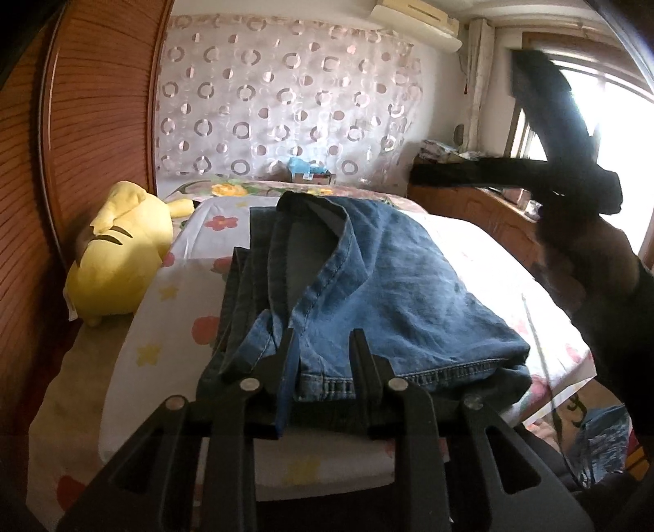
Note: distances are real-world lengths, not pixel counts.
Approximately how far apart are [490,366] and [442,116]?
2620 millimetres

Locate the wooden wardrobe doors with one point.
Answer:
[82, 143]

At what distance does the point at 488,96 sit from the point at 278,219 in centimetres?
252.8

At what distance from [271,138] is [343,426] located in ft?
6.87

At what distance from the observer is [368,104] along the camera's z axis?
5.772ft

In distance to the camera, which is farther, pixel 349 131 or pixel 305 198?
pixel 349 131

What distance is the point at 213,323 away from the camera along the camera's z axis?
0.21 metres

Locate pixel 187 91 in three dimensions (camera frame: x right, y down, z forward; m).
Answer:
(-1.078, -1.409, 1.358)

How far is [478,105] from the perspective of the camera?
156.4cm

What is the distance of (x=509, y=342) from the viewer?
0.603 ft

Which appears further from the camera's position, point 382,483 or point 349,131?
point 349,131

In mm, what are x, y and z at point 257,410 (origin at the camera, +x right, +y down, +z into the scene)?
(-20, 42, 65)

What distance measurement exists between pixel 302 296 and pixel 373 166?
220.4cm

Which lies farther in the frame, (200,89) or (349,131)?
(349,131)

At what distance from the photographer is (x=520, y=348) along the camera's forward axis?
0.17 meters

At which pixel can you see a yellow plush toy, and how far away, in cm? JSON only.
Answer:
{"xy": [119, 254], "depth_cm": 36.4}

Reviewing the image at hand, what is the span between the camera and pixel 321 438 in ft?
0.47

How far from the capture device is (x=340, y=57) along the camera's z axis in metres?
1.48

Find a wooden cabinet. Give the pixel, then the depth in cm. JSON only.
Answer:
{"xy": [482, 213], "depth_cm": 147.2}

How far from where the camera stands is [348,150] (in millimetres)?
2000
